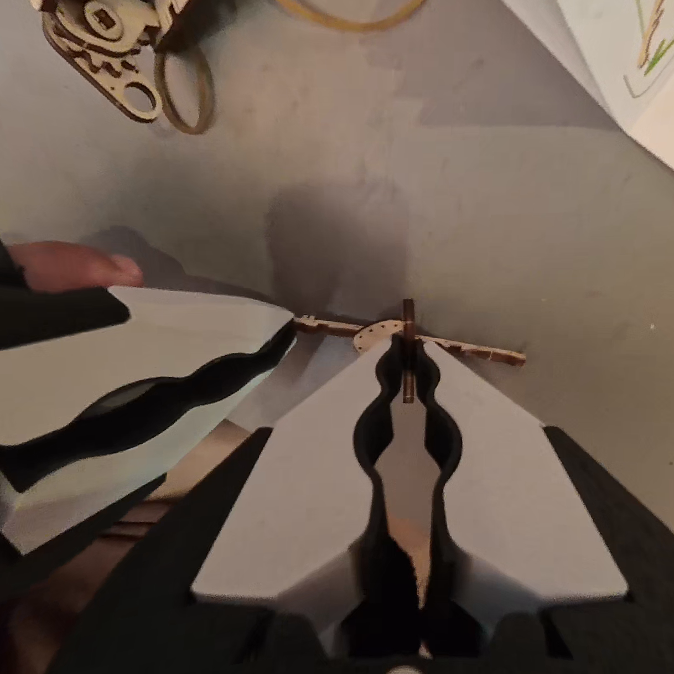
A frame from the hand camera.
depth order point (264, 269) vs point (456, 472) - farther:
Point (264, 269).
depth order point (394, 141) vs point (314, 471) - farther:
Point (394, 141).
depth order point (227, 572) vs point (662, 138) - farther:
Point (662, 138).
